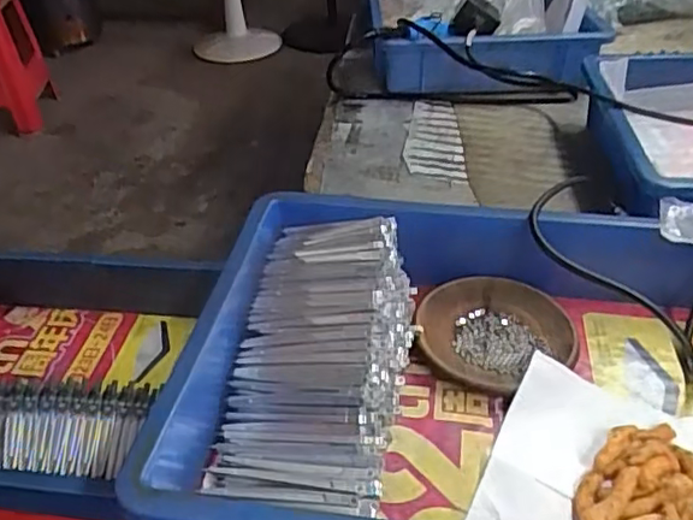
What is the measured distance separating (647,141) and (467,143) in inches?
7.52

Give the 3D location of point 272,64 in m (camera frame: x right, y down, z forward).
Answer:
(-0.247, -0.653, 2.263)

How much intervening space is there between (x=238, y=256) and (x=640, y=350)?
296 mm

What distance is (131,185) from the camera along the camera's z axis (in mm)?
1799

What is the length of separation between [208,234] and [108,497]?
1.12 m

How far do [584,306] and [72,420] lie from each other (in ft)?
1.49

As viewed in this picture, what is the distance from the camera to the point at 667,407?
0.46 metres

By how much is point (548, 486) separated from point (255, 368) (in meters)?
0.19

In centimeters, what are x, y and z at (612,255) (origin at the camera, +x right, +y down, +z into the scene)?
(21.1, -0.4, 54.7)

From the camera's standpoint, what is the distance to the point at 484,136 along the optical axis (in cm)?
77.4

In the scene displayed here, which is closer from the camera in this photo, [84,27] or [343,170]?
[343,170]

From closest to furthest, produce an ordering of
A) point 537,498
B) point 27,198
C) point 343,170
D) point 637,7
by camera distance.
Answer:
point 537,498
point 343,170
point 637,7
point 27,198

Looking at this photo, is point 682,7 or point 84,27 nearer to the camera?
point 682,7

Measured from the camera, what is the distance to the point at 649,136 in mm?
739

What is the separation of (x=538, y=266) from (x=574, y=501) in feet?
0.66

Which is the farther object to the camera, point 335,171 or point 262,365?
point 335,171

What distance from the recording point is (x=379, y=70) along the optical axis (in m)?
0.84

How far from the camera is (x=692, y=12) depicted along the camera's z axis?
1.07 metres

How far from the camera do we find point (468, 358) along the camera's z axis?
492 mm

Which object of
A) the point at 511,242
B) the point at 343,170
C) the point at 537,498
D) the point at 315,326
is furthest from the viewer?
the point at 343,170

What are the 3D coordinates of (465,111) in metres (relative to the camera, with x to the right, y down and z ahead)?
(0.142, -0.178, 0.819)

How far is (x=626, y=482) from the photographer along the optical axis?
0.40 meters

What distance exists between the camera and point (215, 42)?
2.31 metres
